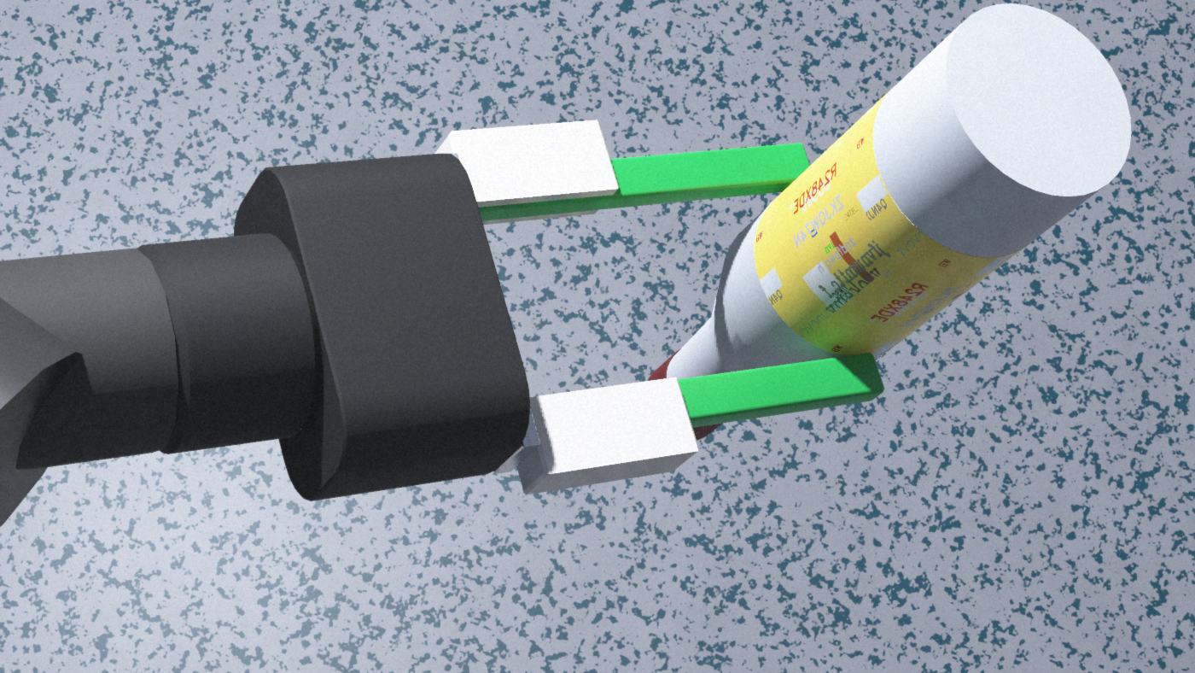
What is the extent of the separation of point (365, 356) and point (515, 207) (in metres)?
0.09

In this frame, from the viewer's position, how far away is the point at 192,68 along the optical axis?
2125 millimetres

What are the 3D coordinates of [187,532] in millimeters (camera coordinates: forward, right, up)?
(2003, -351, -168)

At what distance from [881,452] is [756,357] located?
1.35m

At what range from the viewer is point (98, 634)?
197.1 centimetres

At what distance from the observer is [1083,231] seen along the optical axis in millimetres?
2156

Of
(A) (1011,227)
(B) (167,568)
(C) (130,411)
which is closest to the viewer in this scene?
(C) (130,411)

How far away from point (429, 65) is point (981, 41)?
1532 mm

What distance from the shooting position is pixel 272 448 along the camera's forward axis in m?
2.03

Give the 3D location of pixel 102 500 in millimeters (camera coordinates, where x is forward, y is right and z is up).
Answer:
(2004, -423, -140)

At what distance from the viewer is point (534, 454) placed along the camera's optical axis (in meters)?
0.67

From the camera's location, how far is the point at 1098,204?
2.17 meters

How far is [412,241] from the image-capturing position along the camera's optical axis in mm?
653

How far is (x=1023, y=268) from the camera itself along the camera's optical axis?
214.0 cm

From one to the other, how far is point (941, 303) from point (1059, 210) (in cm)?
6.5

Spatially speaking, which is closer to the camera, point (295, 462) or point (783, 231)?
point (295, 462)

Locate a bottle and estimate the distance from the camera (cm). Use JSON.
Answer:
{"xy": [919, 198], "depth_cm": 65.6}

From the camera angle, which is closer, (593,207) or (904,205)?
(904,205)
